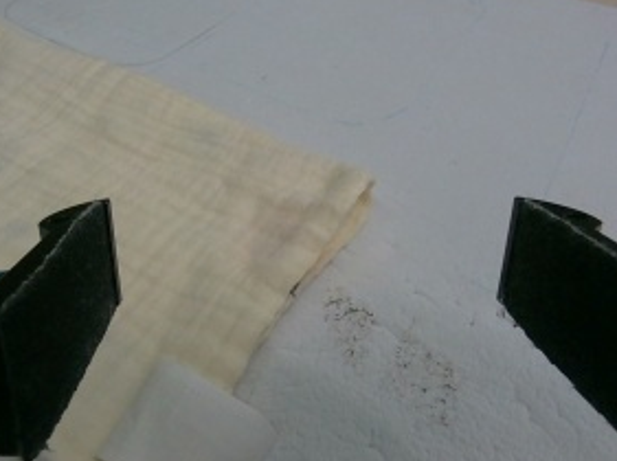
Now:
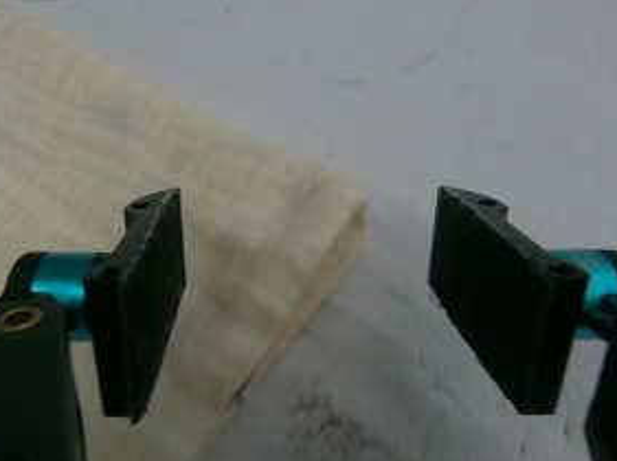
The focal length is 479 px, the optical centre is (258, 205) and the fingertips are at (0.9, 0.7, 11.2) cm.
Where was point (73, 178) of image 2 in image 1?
[174, 170]
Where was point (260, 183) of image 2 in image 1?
[307, 173]
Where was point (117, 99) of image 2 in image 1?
[205, 125]
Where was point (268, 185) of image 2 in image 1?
[312, 175]
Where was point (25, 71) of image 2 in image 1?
[136, 106]
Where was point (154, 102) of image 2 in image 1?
[231, 126]
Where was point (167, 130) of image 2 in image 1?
[242, 143]
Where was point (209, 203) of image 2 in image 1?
[274, 183]
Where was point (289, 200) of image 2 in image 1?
[325, 183]
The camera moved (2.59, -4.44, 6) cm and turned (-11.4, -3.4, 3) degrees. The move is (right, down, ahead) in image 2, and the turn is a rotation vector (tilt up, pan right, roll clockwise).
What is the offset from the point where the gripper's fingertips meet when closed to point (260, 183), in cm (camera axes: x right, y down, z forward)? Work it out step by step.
In image 1: (307, 173)
Lens distortion: small
With the camera's turn undone = (307, 173) rotated by (11.4, 3.4, -3) degrees = (334, 71)
Shift in y = 71 - 183 = -112 px
Pixels from centre = 71 - 205 = -134 px
Depth = (focal length * move down - pixels from centre * move ahead) / shift = (479 * (-4.44) - (-134) * 6) / (-112) = (-2126.76 - (-804)) / (-112) = -1322.76 / (-112) = 11.8 cm
Right of the camera = (x - centre x) * depth / focal length = (260 - 258) * 11.8 / 479 = 0.0 cm
Down from the camera = (y - centre y) * depth / focal length = (183 - 205) * 11.8 / 479 = -0.5 cm
Offset = (right, down, depth) - fingertips = (0.0, -0.5, 11.8) - (0.9, 0.7, 11.2) = (-0.9, -1.2, 0.6) cm
Between the fingers? maybe
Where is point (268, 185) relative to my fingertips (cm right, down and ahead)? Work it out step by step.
In image 1: (312, 175)
Lens distortion: small
With the camera's turn undone = (312, 175) rotated by (11.4, 3.4, -3) degrees = (339, 72)
Shift in y = 72 - 185 = -113 px
Pixels from centre = 72 - 205 = -133 px
Depth = (focal length * move down - pixels from centre * move ahead) / shift = (479 * (-4.44) - (-133) * 6) / (-113) = (-2126.76 - (-798)) / (-113) = -1328.76 / (-113) = 11.8 cm
Right of the camera = (x - centre x) * depth / focal length = (268 - 258) * 11.8 / 479 = 0.2 cm
Down from the camera = (y - centre y) * depth / focal length = (185 - 205) * 11.8 / 479 = -0.5 cm
Offset = (right, down, depth) - fingertips = (0.2, -0.5, 11.8) - (0.9, 0.7, 11.2) = (-0.7, -1.2, 0.6) cm
Between the fingers? maybe
